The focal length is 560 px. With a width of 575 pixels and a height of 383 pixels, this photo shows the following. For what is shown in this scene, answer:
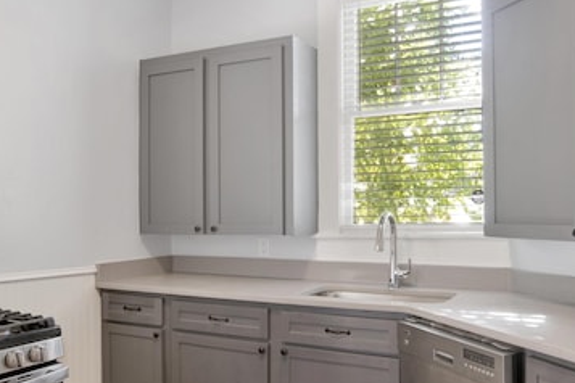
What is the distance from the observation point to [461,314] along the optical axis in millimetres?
2183

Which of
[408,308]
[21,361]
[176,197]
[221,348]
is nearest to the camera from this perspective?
[21,361]

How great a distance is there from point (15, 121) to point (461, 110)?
2308 mm

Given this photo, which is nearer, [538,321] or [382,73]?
[538,321]

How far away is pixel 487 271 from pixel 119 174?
2206 millimetres

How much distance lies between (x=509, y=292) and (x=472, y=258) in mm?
251

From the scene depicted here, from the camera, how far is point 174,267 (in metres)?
3.81

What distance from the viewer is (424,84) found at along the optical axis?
3134 millimetres

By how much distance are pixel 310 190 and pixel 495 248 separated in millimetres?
1065

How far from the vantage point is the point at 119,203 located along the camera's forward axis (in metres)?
3.46

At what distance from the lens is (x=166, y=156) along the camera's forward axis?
3498 millimetres

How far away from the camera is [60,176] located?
3.07m

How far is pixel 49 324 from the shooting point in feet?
7.11

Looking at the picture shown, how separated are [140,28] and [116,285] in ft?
5.48

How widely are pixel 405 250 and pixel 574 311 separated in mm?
1009

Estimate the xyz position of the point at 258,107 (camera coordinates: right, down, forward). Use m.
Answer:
(-0.16, -0.48, 3.20)

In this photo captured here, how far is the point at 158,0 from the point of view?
12.6ft

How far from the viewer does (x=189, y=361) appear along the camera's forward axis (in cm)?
295

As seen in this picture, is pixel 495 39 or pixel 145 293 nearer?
pixel 495 39

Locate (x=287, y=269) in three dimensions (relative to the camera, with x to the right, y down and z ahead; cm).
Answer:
(0, 48, 341)

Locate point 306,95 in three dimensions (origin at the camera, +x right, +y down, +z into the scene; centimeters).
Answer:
(11, -55, 329)

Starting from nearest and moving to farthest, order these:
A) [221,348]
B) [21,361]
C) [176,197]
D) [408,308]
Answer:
[21,361]
[408,308]
[221,348]
[176,197]

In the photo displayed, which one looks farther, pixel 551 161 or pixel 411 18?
pixel 411 18
